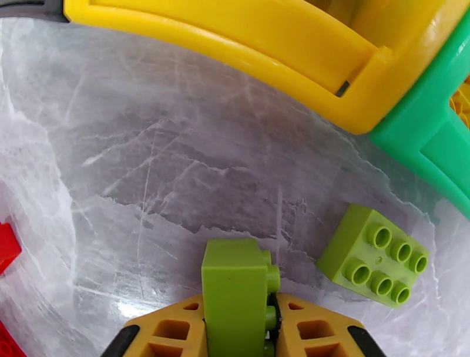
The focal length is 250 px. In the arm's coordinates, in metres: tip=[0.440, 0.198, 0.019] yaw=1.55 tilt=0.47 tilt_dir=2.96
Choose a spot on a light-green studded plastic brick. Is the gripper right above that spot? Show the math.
Light-green studded plastic brick: at (232, 281)
Spot straight below the gripper: (247, 303)
Offset right in the picture: about -0.006 m
Offset up in the picture: about 0.021 m
Picture right, in the arm's axes = (cos(yaw), sin(yaw)) = (cos(1.55), sin(1.55)) = (0.021, 1.000)
Picture up, in the arm's axes = (-sin(yaw), cos(yaw)) = (-1.000, 0.021)
Move = offset right * picture right + offset up * picture up = -0.006 * (0.021, 1.000) + 0.021 * (-1.000, 0.021) = (-0.021, -0.006) m
Target = tip + move = (0.440, 0.198) + (-0.021, -0.006) = (0.419, 0.192) m
Distance to move = sqrt((-0.021)^2 + (-0.006)^2) = 0.022 m
Lined up (within 0.02 m)? 0.022 >= 0.02, so no
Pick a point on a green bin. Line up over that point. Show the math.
Green bin: at (423, 135)
Spot straight below the gripper: (247, 303)
Offset right in the picture: about 0.054 m
Offset up in the picture: about 0.062 m
Picture right, in the arm's axes = (cos(yaw), sin(yaw)) = (cos(1.55), sin(1.55)) = (0.021, 1.000)
Picture up, in the arm's axes = (-sin(yaw), cos(yaw)) = (-1.000, 0.021)
Move = offset right * picture right + offset up * picture up = 0.054 * (0.021, 1.000) + 0.062 * (-1.000, 0.021) = (-0.061, 0.055) m
Target = tip + move = (0.440, 0.198) + (-0.061, 0.055) = (0.379, 0.253) m
Distance to move = sqrt((-0.061)^2 + 0.055^2) = 0.082 m
Lined up to begin with (within 0.02 m)? 0.082 >= 0.02, so no
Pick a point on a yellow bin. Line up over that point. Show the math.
Yellow bin: at (205, 35)
Spot straight below the gripper: (247, 303)
Offset right in the picture: about -0.013 m
Offset up in the picture: about 0.091 m
Picture right, in the arm's axes = (cos(yaw), sin(yaw)) = (cos(1.55), sin(1.55)) = (0.021, 1.000)
Picture up, in the arm's axes = (-sin(yaw), cos(yaw)) = (-1.000, 0.021)
Move = offset right * picture right + offset up * picture up = -0.013 * (0.021, 1.000) + 0.091 * (-1.000, 0.021) = (-0.091, -0.011) m
Target = tip + move = (0.440, 0.198) + (-0.091, -0.011) = (0.349, 0.187) m
Distance to move = sqrt((-0.091)^2 + (-0.011)^2) = 0.092 m
Lined up to begin with (within 0.02 m)? 0.092 >= 0.02, so no
